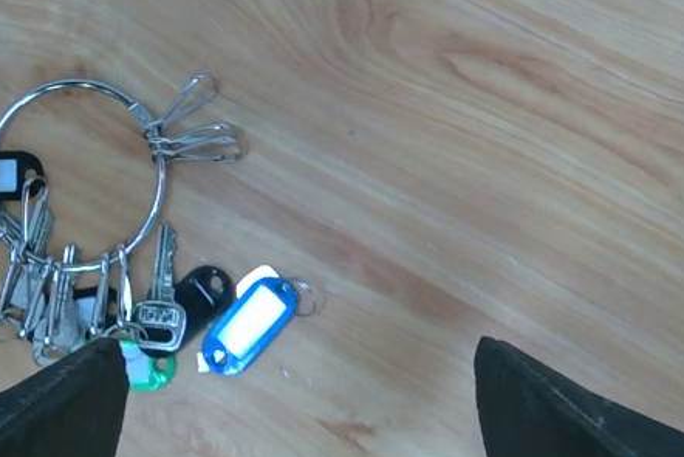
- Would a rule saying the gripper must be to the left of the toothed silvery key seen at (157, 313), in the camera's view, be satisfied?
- No
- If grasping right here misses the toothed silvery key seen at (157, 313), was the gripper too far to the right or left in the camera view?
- Right
